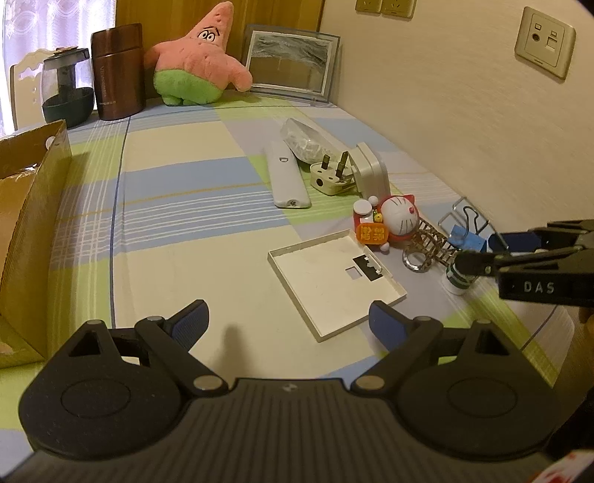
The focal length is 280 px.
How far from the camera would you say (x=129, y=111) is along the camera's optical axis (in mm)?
442

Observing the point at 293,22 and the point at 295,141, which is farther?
the point at 293,22

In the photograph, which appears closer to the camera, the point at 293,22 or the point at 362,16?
the point at 362,16

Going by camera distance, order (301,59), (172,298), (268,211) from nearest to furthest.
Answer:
(172,298) → (268,211) → (301,59)

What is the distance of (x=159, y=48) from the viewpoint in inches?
16.79

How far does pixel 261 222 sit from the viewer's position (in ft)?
0.872

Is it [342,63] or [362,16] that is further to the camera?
[342,63]

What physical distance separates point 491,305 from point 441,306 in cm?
7.0

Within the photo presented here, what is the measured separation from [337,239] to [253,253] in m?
0.082

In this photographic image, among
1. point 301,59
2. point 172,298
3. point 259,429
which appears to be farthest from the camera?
point 301,59

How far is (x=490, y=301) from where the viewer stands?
0.224 metres

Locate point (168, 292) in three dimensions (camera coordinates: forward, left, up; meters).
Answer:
(0.194, 0.092, -0.043)

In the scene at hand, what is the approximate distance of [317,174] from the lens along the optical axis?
0.311 metres

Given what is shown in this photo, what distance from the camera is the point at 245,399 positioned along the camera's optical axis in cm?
5.4

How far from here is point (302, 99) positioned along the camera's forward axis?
0.578 m

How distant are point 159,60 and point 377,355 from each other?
0.596 meters

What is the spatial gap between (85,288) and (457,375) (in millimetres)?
245

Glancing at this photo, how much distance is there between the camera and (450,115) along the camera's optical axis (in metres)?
0.357

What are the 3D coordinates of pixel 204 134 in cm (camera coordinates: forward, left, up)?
(40.2, 13.2, 16.0)

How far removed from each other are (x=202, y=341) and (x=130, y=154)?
302mm

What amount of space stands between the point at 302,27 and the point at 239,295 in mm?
679

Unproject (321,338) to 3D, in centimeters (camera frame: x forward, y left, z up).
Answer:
(18.0, -2.2, -7.0)

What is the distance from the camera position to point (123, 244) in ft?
0.727
